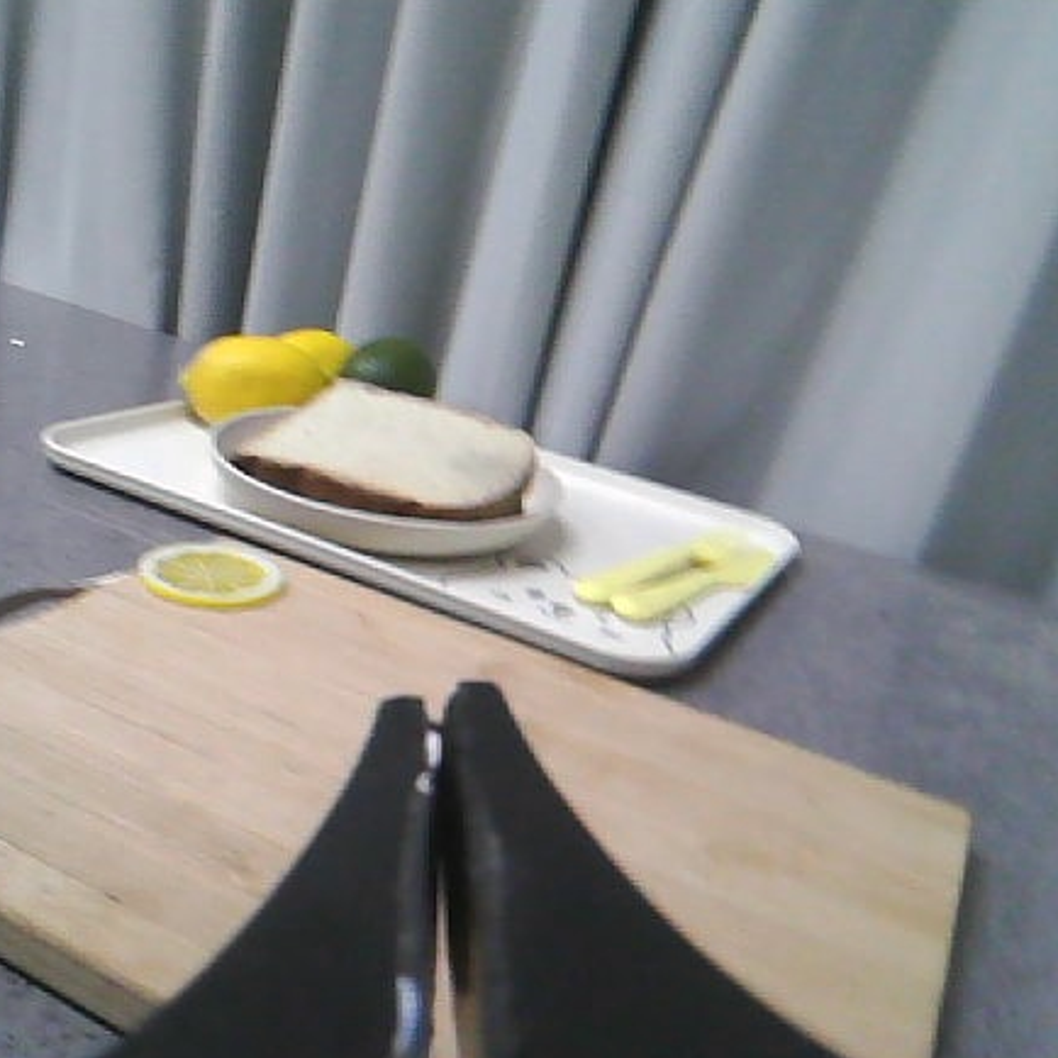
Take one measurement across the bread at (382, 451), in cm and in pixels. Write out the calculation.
Real size ≈ 13.8 cm
Edge pixels: (275, 424), (525, 489)
Apparent size = √((525 − 275)² + (489 − 424)²) = 258 px
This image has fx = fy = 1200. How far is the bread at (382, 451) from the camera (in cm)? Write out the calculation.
Distance from the camera = focal length × real size ÷ apparent size = 1200 × 13.8 ÷ 258 = 64.2 cm
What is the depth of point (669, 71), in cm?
76.8
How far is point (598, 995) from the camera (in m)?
0.065
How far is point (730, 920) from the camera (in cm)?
33.8
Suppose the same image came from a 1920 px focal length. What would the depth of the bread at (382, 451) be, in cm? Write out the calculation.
Distance from the camera = focal length × real size ÷ apparent size = 1920 × 13.8 ÷ 258 = 102.7 cm
